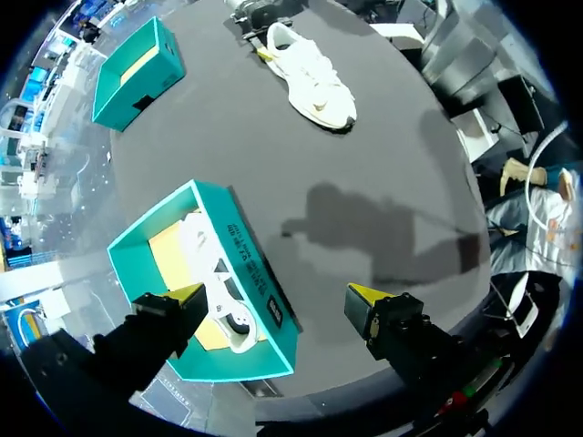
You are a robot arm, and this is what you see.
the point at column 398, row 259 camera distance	37 centimeters
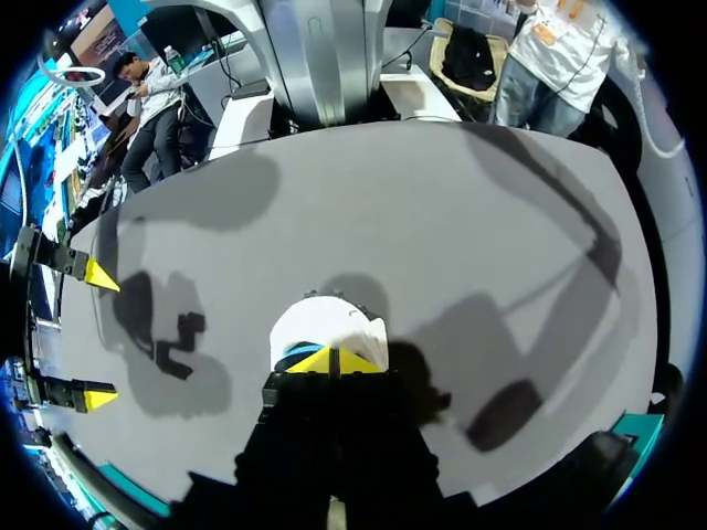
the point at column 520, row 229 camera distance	23 centimeters
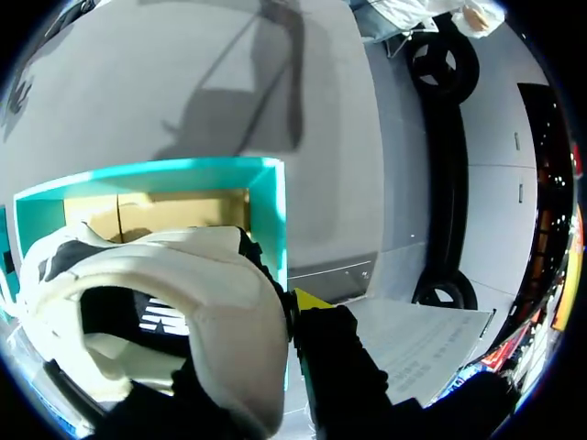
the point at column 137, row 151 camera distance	22 centimeters
